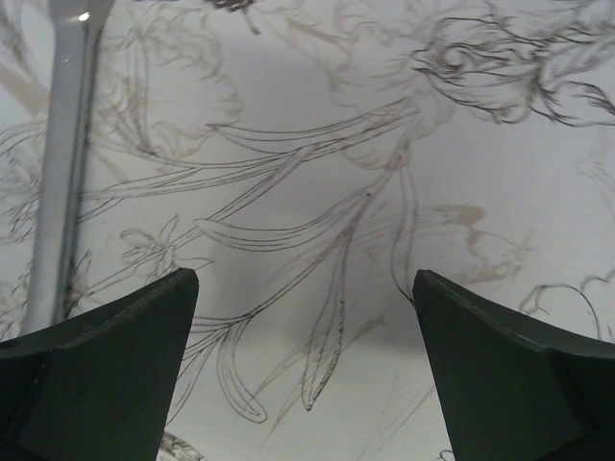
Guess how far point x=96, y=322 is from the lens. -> It's 89 millimetres away.
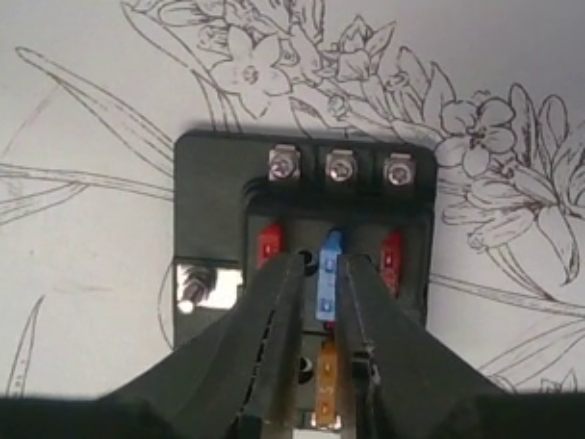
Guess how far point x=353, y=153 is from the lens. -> It's 198 millimetres away.
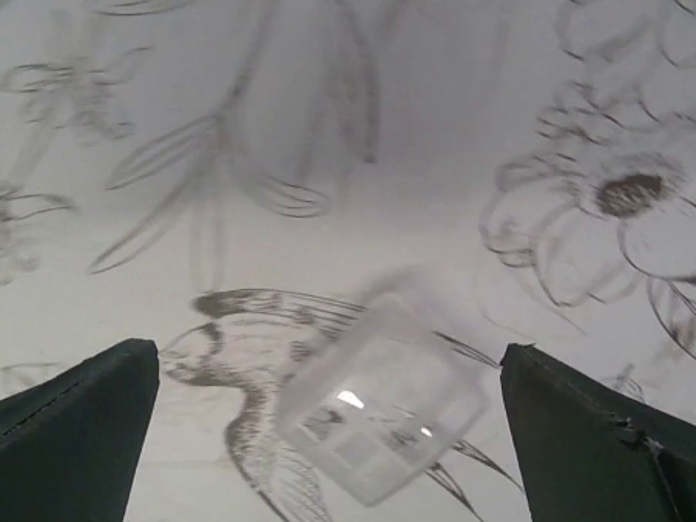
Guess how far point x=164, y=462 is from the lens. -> It's 221 millimetres away.
